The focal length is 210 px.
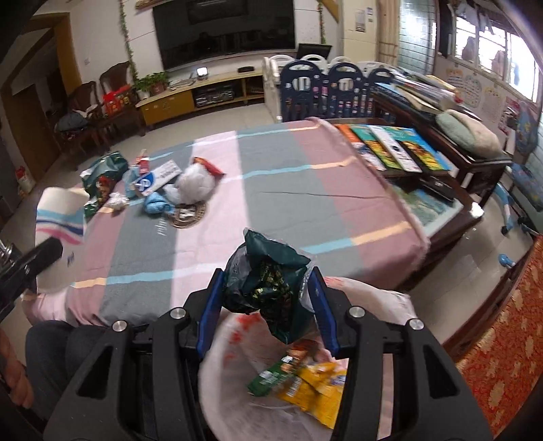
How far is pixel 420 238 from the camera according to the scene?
0.297m

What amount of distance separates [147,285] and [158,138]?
6.883ft

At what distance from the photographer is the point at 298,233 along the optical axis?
0.334 m

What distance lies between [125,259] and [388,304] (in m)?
0.439

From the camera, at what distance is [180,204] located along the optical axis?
40.5cm

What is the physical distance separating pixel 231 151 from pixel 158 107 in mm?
2078

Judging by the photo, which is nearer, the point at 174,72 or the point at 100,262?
the point at 100,262

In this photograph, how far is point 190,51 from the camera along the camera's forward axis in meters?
1.773

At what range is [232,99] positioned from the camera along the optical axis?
2.093 meters

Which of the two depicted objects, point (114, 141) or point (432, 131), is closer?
point (432, 131)

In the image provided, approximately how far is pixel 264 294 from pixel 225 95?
8.130 ft

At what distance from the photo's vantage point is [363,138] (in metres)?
0.481

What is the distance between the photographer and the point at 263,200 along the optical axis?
391 millimetres

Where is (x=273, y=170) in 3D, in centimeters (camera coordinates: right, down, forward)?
(0.9, -11.1, 45.5)

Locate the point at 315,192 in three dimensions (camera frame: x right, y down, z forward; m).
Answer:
(0.089, -0.053, 0.395)

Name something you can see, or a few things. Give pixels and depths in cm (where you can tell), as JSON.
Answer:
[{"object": "pale pink plastic bag", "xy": [238, 339], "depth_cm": 23.3}, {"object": "red patterned rug", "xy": [502, 339]}, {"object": "crumpled dark green wrapper", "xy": [272, 292], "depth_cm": 10.2}, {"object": "blue playpen fence", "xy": [326, 88], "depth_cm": 138.8}]

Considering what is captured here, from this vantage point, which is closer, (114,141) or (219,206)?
(219,206)

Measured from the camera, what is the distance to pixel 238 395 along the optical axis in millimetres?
224
